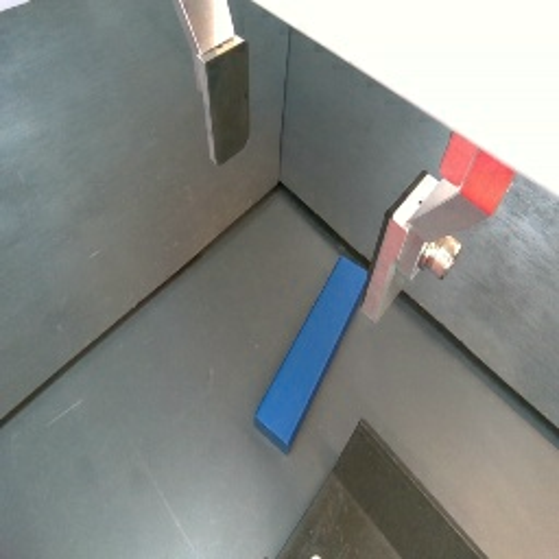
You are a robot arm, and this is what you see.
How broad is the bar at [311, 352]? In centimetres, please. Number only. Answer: 3.4
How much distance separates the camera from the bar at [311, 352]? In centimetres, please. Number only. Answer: 29.2
